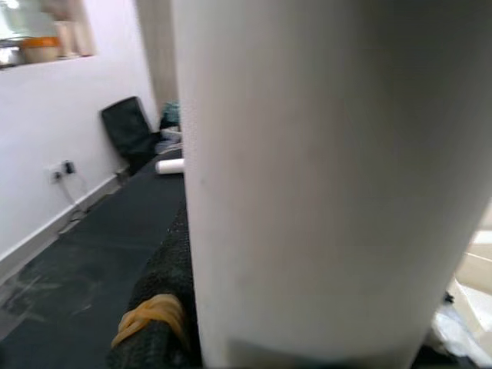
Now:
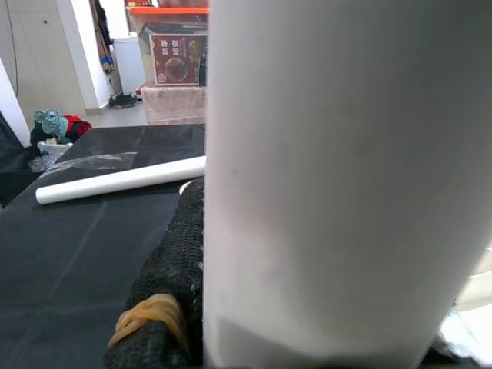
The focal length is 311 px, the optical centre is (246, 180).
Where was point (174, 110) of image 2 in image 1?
hidden
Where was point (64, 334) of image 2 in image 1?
hidden
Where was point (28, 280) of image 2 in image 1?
[142, 227]
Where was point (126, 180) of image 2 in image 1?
hidden
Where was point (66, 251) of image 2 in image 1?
[170, 211]
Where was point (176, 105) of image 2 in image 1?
hidden
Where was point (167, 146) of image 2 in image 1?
hidden
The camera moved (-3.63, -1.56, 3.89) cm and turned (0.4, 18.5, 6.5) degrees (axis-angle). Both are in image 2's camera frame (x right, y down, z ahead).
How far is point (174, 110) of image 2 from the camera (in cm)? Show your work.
Match in image 1: hidden, so can't triangulate
Depth ~ 127.1 cm
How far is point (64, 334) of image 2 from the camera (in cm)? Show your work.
Match in image 1: hidden, so can't triangulate
Depth ~ 28.2 cm
